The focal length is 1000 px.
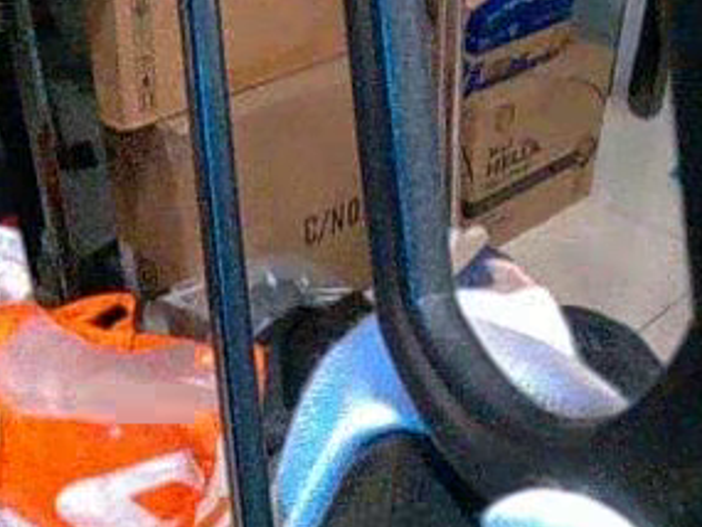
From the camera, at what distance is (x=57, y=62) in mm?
1056

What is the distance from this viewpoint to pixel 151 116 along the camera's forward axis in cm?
119.7

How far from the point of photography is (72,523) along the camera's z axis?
976mm

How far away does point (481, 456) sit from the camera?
6.7 cm

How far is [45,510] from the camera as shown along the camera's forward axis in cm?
96.6

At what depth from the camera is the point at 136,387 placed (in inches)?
38.52

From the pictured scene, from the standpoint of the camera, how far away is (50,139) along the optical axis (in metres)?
1.09

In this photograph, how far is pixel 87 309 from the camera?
1033 millimetres

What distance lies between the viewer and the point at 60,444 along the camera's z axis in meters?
0.94
